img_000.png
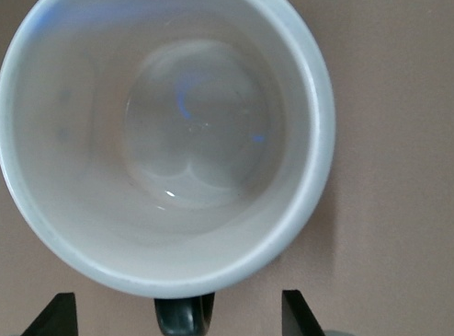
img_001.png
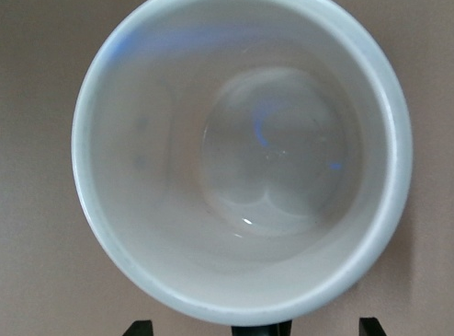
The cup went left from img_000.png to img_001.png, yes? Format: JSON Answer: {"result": "no"}
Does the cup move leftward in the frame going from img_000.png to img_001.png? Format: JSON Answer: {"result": "no"}
